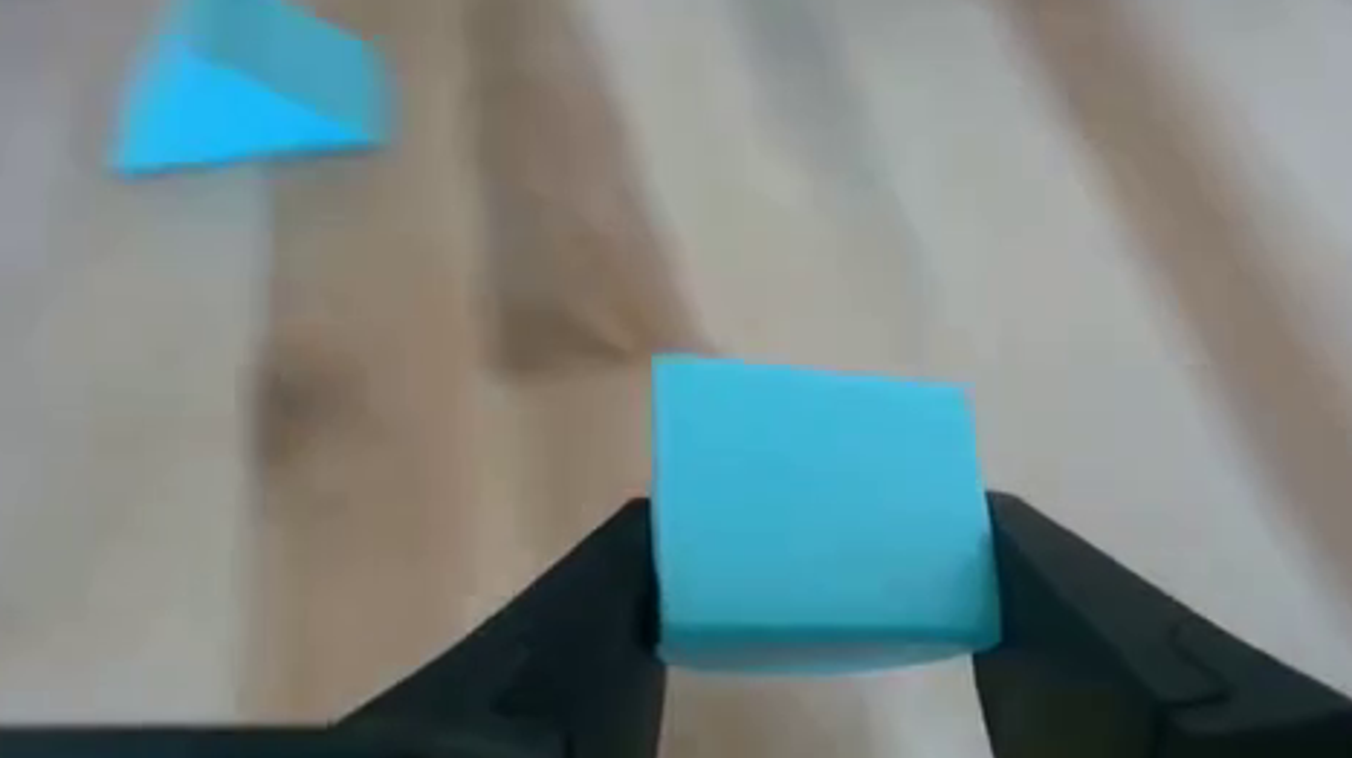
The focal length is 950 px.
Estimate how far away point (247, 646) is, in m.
0.139
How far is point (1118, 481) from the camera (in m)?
0.152
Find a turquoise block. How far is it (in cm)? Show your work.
Pixel: (823, 533)
Edge pixels: (652, 513), (985, 513)
Size in the image = 985 - 652 = 333 px
Real size ~ 3.3 cm
Depth = focal length * real size / size in the image = 950 * 3.3 / 333 = 9.4 cm
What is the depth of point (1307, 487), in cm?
15.1
